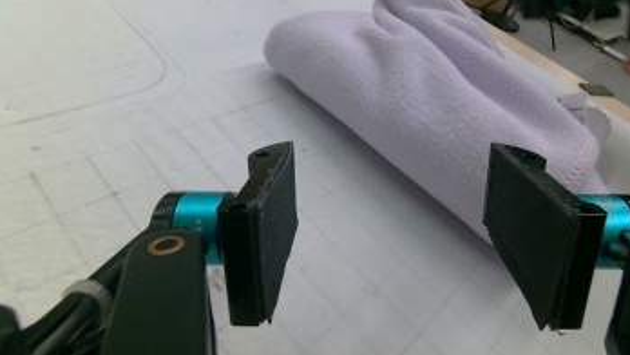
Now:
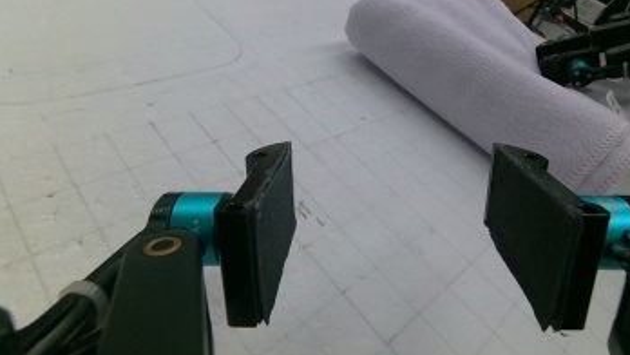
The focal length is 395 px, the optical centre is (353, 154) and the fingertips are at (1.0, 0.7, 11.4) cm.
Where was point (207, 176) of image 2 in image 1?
[98, 243]
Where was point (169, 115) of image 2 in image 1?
[59, 161]
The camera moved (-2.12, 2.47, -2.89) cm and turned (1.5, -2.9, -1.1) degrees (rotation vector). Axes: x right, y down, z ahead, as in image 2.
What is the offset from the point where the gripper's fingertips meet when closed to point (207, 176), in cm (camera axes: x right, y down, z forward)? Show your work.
Match in image 1: (98, 243)
Lens distortion: small
Without the rotation = (98, 243) rotated by (-1.5, 2.9, 1.1) degrees = (122, 246)
Parallax in x = 122 - 207 = -85 px
Pixels from centre = 122 - 353 = -231 px
Depth = (focal length * move right - pixels from centre * move ahead) / parallax = (395 * (-2.12) - (-231) * (-2.89)) / (-85) = (-837.4 - 667.59) / (-85) = -1504.99 / (-85) = 17.7 cm
Right of the camera = (x - centre x) * depth / focal length = (207 - 353) * 17.7 / 395 = -6.5 cm
Down from the camera = (y - centre y) * depth / focal length = (176 - 154) * 17.7 / 395 = 1.0 cm
Offset = (right, down, depth) - fingertips = (-6.5, 1.0, 17.7) - (1.0, 0.7, 11.4) = (-7.5, 0.3, 6.3) cm
Between the fingers? no
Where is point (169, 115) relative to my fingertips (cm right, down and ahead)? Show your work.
Match in image 1: (59, 161)
Lens distortion: small
Without the rotation = (59, 161) rotated by (-1.5, 2.9, 1.1) degrees = (89, 166)
Parallax in x = 89 - 169 = -80 px
Pixels from centre = 89 - 353 = -264 px
Depth = (focal length * move right - pixels from centre * move ahead) / parallax = (395 * (-2.12) - (-264) * (-2.89)) / (-80) = (-837.4 - 762.96) / (-80) = -1600.36 / (-80) = 20.0 cm
Right of the camera = (x - centre x) * depth / focal length = (169 - 353) * 20.0 / 395 = -9.3 cm
Down from the camera = (y - centre y) * depth / focal length = (115 - 154) * 20.0 / 395 = -2.0 cm
Offset = (right, down, depth) - fingertips = (-9.3, -2.0, 20.0) - (1.0, 0.7, 11.4) = (-10.3, -2.7, 8.6) cm
Between the fingers? no
